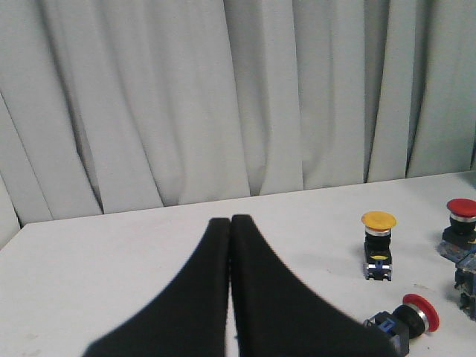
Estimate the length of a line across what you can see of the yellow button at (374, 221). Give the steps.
Actual span ≈ 3.9 cm
Edge pixels: (362, 221), (397, 221)
Span in the image = 397 - 362 = 35 px
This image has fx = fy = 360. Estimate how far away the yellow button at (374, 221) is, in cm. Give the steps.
Depth = focal length · actual span / span in the image = 360 · 3.9 / 35 = 40.1 cm
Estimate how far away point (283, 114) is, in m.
0.621
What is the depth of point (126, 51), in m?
0.565
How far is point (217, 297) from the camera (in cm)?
7.5
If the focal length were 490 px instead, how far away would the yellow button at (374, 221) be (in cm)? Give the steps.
Depth = focal length · actual span / span in the image = 490 · 3.9 / 35 = 54.6 cm
